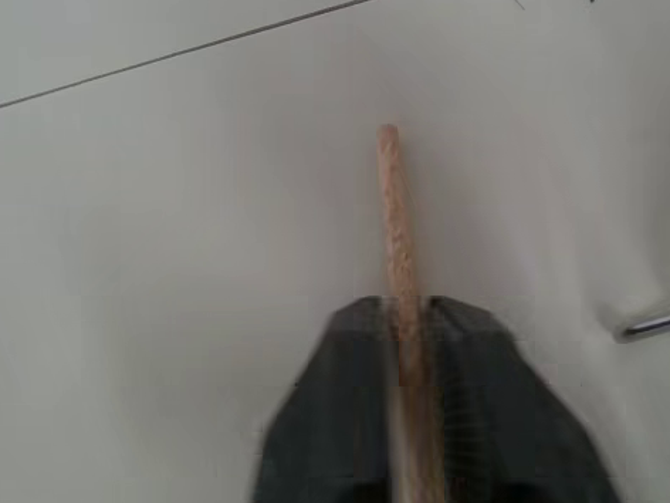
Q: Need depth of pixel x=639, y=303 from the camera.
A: 10.5 cm
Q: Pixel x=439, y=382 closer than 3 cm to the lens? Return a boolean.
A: false
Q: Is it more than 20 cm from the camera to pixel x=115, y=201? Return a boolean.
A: false
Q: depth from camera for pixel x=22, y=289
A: 10.8 cm
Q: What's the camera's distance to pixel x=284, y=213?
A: 11.0 cm
